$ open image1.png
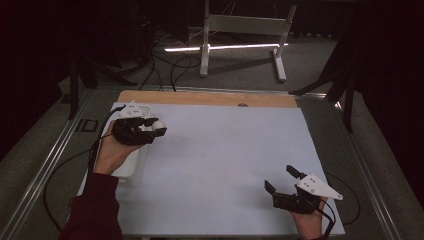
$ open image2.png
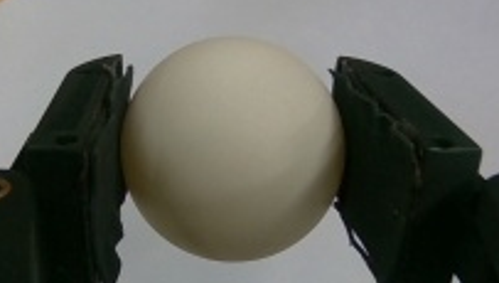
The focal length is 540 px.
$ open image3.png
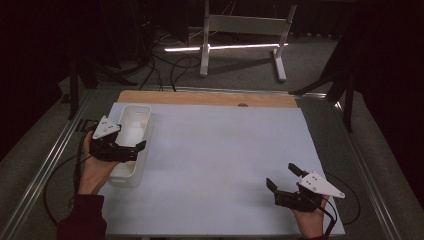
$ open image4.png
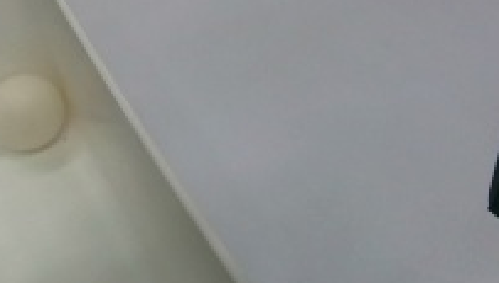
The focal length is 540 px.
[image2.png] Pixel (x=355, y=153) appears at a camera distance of 96 millimeters.
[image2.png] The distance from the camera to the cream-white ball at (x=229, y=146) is 88 millimeters.
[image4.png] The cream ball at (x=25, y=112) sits 254 millimeters from the camera.
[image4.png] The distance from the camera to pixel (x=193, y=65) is 322 millimeters.
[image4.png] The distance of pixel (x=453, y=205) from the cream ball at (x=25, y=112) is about 216 millimeters.
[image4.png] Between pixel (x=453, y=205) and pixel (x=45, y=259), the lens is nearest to pixel (x=45, y=259).
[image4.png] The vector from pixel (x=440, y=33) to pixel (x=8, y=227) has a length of 283 millimeters.
